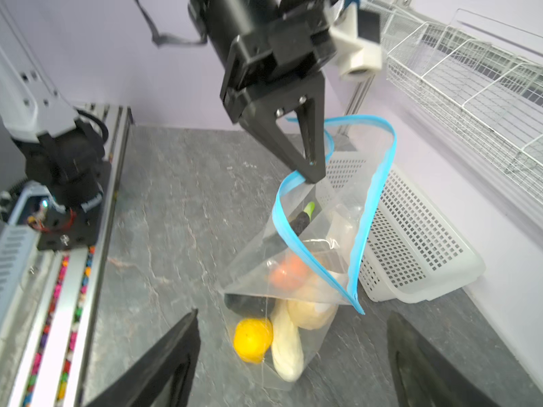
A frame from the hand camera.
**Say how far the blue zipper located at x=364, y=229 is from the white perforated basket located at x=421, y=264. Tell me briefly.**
Straight line: 46.9 centimeters.

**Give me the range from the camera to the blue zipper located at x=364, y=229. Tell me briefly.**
Roughly 16.4 centimeters from the viewpoint.

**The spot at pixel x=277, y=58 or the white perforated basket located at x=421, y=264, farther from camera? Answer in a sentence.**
I think the white perforated basket located at x=421, y=264.

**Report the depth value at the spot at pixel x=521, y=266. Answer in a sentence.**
That's 43.3 centimeters.

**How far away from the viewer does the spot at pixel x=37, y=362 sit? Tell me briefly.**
30.9 centimeters from the camera.

